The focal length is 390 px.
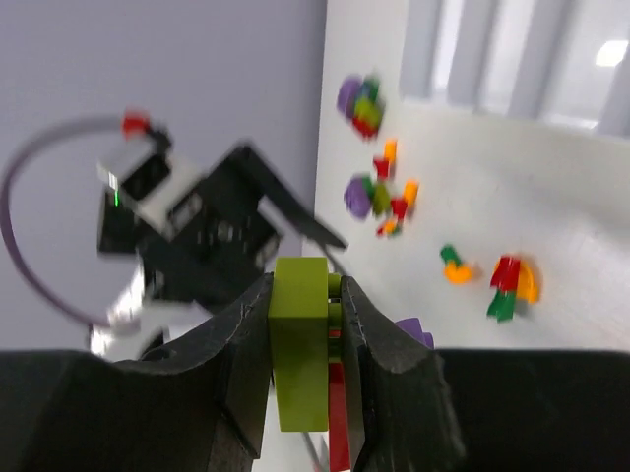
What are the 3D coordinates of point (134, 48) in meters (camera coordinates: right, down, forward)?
(-0.336, -0.331, 0.683)

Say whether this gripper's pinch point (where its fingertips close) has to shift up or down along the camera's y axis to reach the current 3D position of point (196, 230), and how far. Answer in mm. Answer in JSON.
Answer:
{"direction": "up", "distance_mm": 21}

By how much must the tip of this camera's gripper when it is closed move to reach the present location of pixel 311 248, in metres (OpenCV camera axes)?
(-0.021, 0.016, 0.780)

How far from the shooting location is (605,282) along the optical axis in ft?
0.993

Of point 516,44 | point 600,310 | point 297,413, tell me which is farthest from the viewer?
point 516,44

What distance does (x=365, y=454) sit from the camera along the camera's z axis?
72 millimetres

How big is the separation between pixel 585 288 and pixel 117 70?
773 mm

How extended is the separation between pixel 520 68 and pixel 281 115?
1.901ft

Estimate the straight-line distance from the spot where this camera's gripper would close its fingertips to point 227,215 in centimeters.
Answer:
19.4

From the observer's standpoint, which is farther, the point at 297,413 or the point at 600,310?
the point at 600,310

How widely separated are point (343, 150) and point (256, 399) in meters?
0.663

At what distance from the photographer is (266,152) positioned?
847 millimetres

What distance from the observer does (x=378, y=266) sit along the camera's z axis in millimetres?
649

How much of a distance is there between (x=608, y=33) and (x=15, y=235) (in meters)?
0.937

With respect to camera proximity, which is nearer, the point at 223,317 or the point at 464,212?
the point at 223,317

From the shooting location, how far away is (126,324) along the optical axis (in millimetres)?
490

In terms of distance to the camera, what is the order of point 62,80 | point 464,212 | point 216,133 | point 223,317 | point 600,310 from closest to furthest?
point 223,317, point 600,310, point 464,212, point 62,80, point 216,133

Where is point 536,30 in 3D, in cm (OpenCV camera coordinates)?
(17.3, -16.4, 30.8)

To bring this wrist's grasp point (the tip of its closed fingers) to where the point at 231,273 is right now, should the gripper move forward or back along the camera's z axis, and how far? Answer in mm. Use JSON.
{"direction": "forward", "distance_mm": 175}

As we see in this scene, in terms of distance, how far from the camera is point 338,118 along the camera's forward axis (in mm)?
731

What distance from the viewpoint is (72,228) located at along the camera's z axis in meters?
0.774

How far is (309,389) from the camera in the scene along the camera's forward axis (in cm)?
13.9

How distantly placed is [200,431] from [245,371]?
0.023 m

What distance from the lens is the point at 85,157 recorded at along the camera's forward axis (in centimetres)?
72.8

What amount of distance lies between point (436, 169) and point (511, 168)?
4.58 inches

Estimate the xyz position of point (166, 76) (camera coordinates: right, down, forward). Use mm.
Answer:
(-292, -297, 721)

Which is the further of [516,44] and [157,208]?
[516,44]
